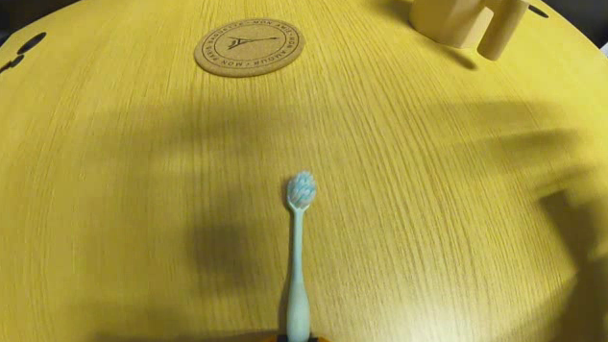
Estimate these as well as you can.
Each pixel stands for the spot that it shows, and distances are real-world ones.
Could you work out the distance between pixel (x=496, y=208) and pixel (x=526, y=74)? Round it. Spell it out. twenty centimetres
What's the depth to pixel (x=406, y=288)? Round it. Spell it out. fourteen centimetres
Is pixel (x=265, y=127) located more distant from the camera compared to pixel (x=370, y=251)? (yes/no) yes
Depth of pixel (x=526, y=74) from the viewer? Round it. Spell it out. twenty-five centimetres
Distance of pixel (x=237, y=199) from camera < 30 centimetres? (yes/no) yes
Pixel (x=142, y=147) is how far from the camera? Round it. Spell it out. eighteen centimetres
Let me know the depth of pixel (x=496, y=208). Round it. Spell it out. seventeen centimetres
